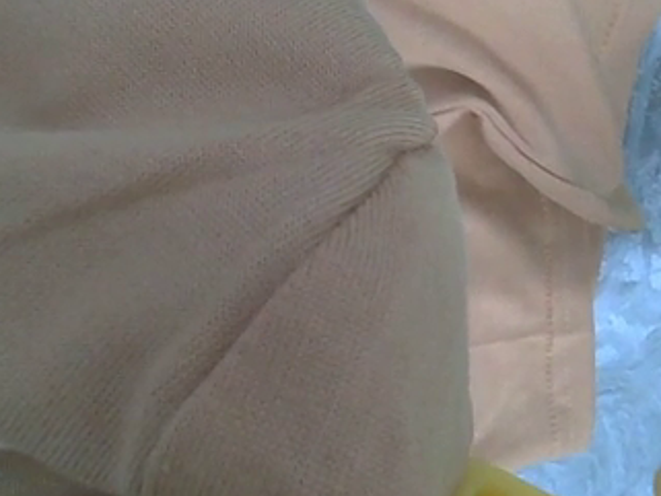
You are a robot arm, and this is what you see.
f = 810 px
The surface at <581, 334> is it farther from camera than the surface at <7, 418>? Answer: yes
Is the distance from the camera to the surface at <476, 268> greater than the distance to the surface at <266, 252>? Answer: yes
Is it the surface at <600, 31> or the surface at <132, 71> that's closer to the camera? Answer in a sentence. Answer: Comparing the surface at <600, 31> with the surface at <132, 71>, the nearer to the camera is the surface at <132, 71>.
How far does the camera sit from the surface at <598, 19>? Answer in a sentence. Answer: The depth of the surface at <598, 19> is 0.233 m.
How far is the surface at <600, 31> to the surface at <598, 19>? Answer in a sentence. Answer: The actual distance between the surface at <600, 31> and the surface at <598, 19> is close to 0.004 m.
